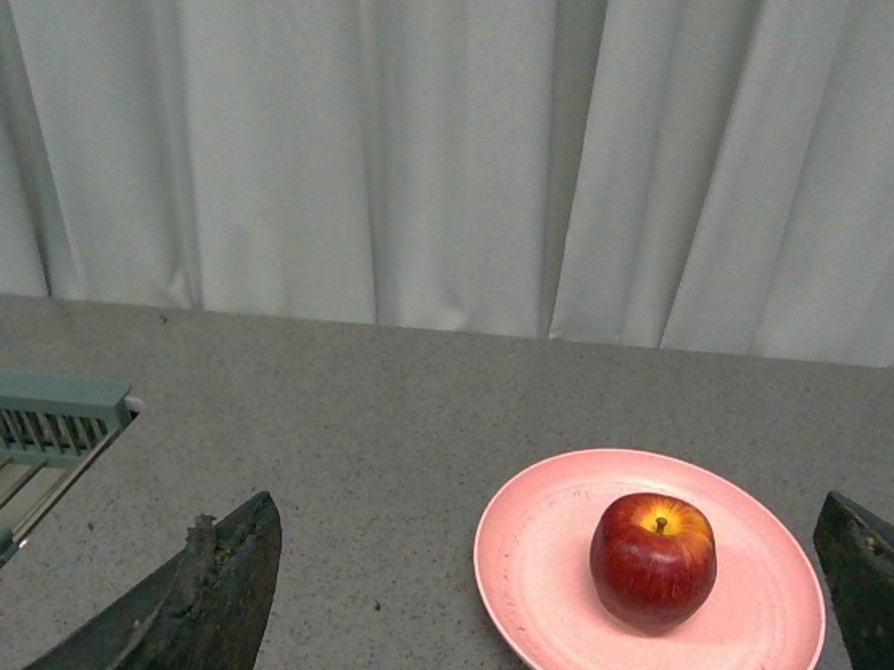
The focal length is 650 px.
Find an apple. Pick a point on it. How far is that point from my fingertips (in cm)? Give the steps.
Where the fingertips would meet: at (547, 512), depth ≈ 10.2 cm
Apple: at (654, 558), depth ≈ 37.2 cm
Forward = object depth - fingertip depth = 37.2 - 10.2 = 27.0 cm
Right of the fingertips ≈ 9.0 cm
Down from the fingertips ≈ 7.5 cm
Distance = sqrt(forward^2 + right^2 + down^2) = sqrt(27.0^2 + 9.0^2 + 7.5^2) = 29.4 cm
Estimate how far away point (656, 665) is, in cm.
39.0
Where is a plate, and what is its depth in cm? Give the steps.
Pixel: (532, 580)
Edge pixels: (481, 522), (819, 657)
Size in the image = sqrt((819 - 481)^2 + (657 - 522)^2) = 364 px
Real size ≈ 22.3 cm
Depth = focal length * real size / size in the image = 650 * 22.3 / 364 = 39.8 cm
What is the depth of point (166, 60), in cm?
61.8
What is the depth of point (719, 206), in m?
0.628
